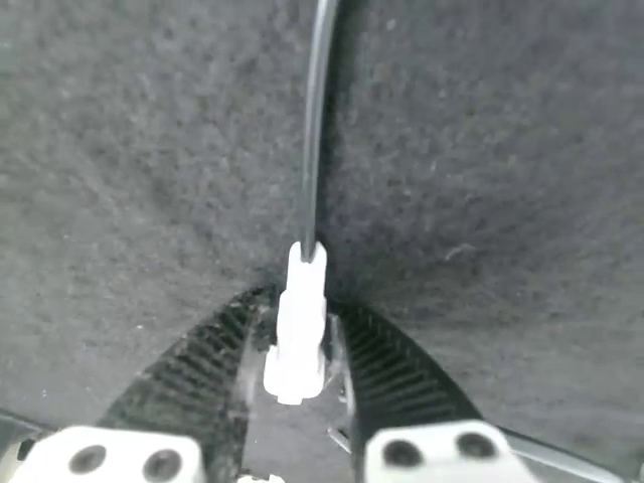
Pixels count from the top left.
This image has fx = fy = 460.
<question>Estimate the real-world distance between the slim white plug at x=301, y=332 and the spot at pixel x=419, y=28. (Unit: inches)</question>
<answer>2.8 in</answer>
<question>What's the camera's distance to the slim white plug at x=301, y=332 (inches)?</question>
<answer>4.3 in</answer>
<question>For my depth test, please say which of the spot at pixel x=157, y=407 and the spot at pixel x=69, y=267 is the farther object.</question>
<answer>the spot at pixel x=69, y=267</answer>
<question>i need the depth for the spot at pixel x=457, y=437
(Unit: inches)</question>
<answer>3.1 in</answer>
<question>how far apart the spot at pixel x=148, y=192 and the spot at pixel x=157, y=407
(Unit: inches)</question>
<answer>1.7 in</answer>
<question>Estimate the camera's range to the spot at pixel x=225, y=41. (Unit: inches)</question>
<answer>2.7 in</answer>
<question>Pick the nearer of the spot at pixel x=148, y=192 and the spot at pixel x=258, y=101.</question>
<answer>the spot at pixel x=258, y=101</answer>
